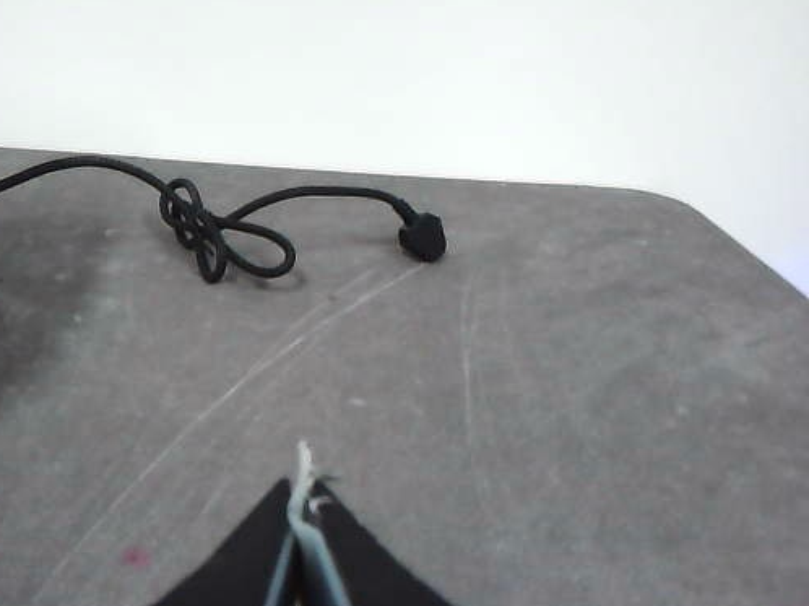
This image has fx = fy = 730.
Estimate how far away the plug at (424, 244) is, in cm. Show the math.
Physical size ≈ 3.5 cm
Endpoints: (415, 217), (430, 262)
Apparent size = √((430 − 415)² + (262 − 217)²) = 47 px
Depth = focal length × physical size / apparent size = 730 × 3.5 / 47 = 54.4 cm
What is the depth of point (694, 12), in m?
0.65
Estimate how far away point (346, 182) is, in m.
0.71
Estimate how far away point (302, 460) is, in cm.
32.2
